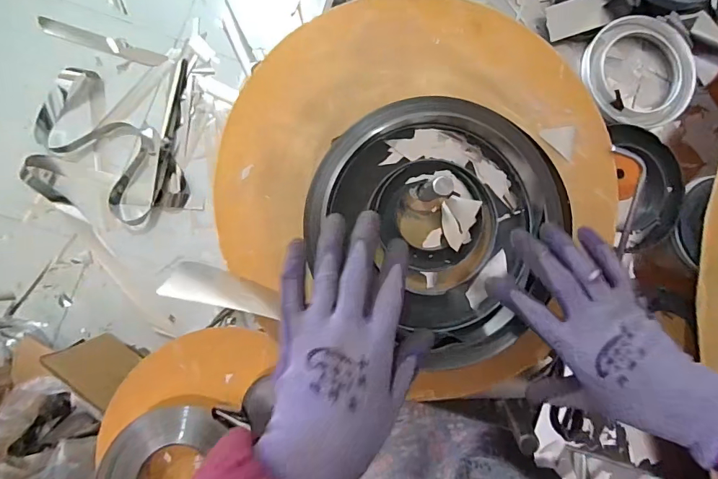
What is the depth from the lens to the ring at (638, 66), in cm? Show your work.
Edge pixels: (579, 72), (696, 72)
Physical size across the line of sight ≈ 14.0 cm
Size in the image = 696 - 579 = 117 px
Focal length ≈ 430 px
Depth = focal length × physical size / size in the image = 430 × 14.0 / 117 = 51.5 cm
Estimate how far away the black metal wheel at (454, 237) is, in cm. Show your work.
Edge pixels: (332, 140), (522, 334)
Physical size across the line of sight ≈ 25.8 cm
Size in the image = √((522 - 332)² + (334 - 140)²) = 272 px
Depth = focal length × physical size / size in the image = 430 × 25.8 / 272 = 40.8 cm
